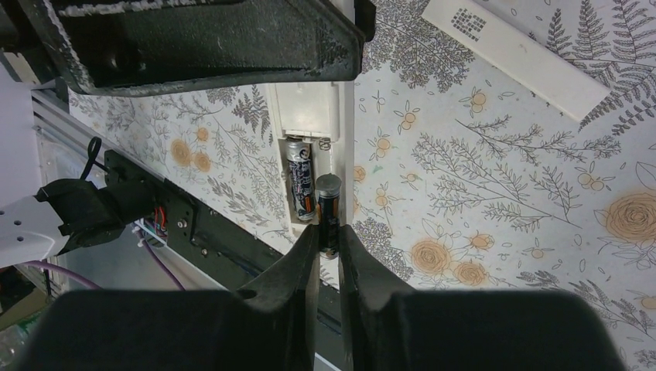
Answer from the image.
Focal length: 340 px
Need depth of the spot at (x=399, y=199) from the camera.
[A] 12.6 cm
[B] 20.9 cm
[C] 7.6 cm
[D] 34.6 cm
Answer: [D] 34.6 cm
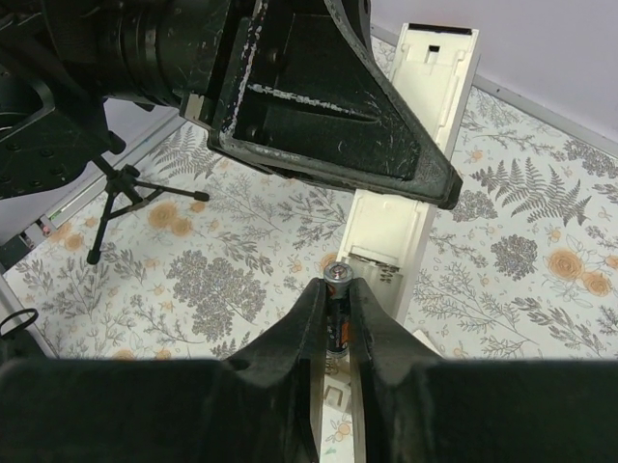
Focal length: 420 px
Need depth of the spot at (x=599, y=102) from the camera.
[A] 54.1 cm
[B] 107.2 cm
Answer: [A] 54.1 cm
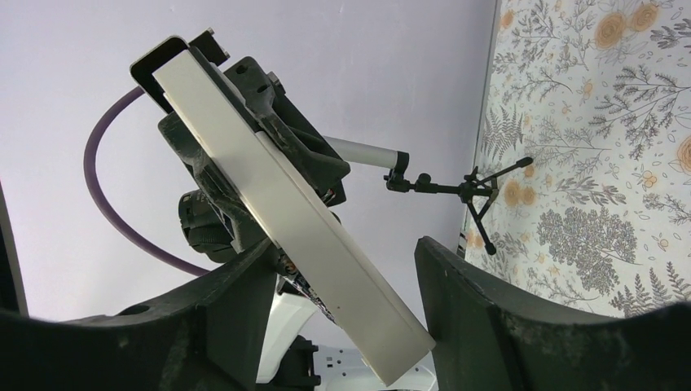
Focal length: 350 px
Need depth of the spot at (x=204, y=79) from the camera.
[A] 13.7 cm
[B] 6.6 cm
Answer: [A] 13.7 cm
